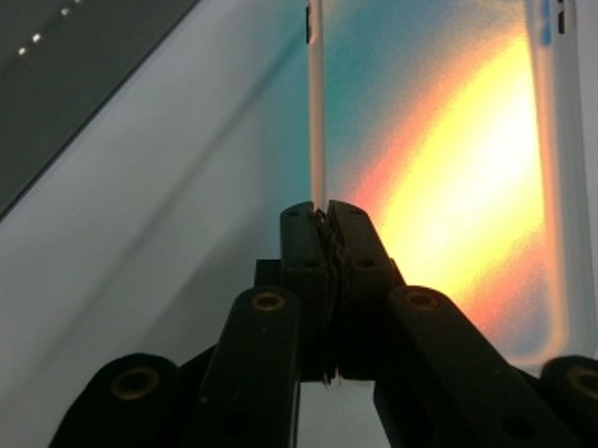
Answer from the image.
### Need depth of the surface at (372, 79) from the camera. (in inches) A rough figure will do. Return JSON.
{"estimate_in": 6}

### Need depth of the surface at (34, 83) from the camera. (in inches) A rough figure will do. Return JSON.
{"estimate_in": 6}

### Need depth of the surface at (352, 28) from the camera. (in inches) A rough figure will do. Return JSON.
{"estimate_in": 6}

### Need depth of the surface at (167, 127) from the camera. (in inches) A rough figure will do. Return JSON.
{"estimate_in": 6}

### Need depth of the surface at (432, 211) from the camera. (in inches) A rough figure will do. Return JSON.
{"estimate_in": 5}

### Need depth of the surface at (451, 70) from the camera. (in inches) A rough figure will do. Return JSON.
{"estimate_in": 6}

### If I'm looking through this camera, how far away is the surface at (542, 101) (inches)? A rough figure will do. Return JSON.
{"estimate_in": 6}

